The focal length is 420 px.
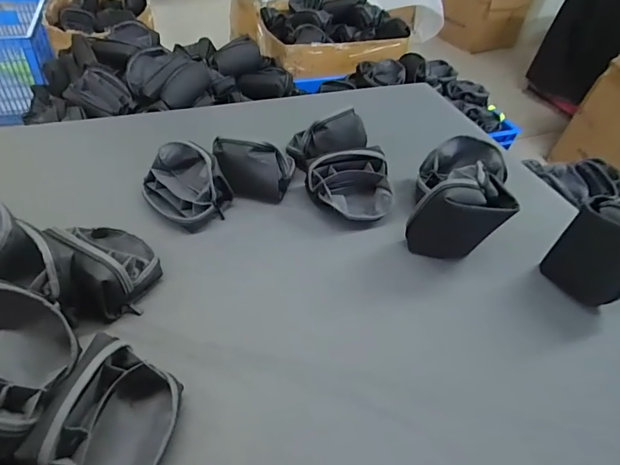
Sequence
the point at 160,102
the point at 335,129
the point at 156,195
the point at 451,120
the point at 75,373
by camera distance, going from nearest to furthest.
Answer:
the point at 75,373
the point at 156,195
the point at 335,129
the point at 160,102
the point at 451,120

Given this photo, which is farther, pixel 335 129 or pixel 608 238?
pixel 335 129

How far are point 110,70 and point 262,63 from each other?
1.878ft

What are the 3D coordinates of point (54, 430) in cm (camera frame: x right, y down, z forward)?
(-27.9, 21.5, 43.1)

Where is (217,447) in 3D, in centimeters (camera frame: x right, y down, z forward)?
(-13.2, 29.9, 57.8)

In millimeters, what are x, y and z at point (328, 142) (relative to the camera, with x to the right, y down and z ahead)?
(37, -204, 950)

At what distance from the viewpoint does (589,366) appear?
0.755 meters

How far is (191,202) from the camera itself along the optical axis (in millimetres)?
782

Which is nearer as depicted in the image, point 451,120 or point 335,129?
point 335,129

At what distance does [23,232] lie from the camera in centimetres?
53.3

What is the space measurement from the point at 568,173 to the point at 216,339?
4.244 ft

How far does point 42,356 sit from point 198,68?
3.378ft

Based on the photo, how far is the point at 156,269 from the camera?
2.294 ft

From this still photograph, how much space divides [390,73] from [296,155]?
4.131 feet

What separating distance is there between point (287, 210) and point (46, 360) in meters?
0.532

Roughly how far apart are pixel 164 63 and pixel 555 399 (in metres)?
1.299

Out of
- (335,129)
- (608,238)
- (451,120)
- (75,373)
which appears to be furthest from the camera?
(451,120)

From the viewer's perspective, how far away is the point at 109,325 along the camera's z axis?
64.0cm

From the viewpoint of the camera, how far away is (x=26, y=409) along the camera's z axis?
0.443 m

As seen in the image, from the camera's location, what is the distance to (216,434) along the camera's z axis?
58.5cm

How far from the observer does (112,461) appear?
0.489 m

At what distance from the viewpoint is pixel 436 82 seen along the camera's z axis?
6.702ft

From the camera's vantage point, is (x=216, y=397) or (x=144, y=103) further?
(x=144, y=103)
